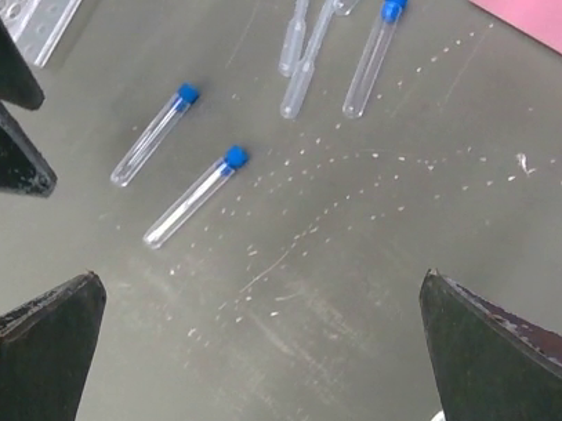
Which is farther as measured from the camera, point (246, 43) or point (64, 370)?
point (246, 43)

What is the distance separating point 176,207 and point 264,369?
121 mm

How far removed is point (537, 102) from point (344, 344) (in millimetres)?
173

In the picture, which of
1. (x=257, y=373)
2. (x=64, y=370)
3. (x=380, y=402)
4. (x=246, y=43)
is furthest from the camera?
(x=246, y=43)

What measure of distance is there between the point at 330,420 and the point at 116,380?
14.2cm

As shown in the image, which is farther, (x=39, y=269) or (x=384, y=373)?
(x=39, y=269)

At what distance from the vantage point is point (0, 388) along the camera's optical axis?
0.092 metres

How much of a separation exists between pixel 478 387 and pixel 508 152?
0.219 m

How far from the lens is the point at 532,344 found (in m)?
0.095

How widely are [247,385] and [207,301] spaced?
0.057m

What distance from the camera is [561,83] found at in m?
0.300

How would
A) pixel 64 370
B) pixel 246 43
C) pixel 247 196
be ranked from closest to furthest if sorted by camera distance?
pixel 64 370 < pixel 247 196 < pixel 246 43

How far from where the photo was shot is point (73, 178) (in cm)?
39.7

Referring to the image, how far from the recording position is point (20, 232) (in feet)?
1.316

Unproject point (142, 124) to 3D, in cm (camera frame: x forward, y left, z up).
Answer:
(38.7, 9.9, 6.1)

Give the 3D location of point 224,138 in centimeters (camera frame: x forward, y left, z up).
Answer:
(36.2, 3.8, 4.8)

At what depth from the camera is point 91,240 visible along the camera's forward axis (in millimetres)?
378

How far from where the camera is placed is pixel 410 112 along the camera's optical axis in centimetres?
32.4

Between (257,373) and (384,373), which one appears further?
(257,373)

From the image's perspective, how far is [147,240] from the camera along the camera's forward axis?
363 mm

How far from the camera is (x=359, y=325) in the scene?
305mm

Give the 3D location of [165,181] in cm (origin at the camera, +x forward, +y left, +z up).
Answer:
(37.0, 7.9, 2.0)

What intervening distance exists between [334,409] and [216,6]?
0.284 m
